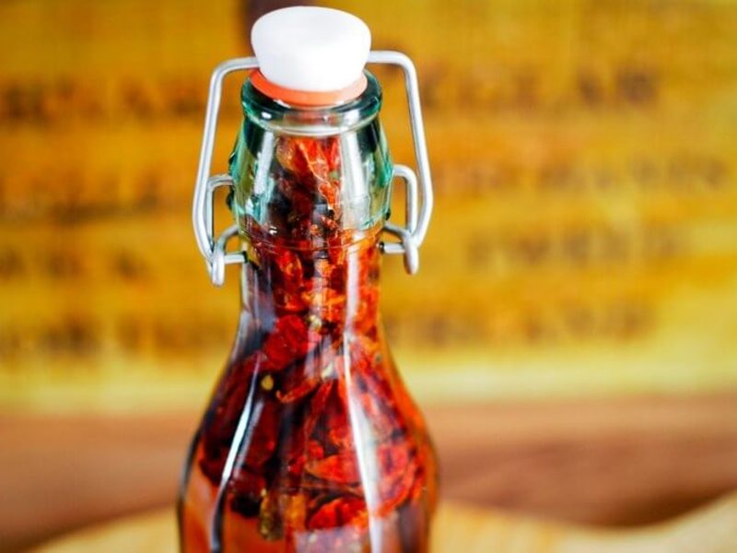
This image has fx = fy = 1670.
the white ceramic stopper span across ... 0.025 m
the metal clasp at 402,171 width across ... 0.055 m
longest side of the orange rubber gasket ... 0.023 m
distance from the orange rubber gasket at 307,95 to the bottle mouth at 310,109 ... 0.003 m
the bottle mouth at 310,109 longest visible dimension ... 0.029 m
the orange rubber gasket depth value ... 0.356 m
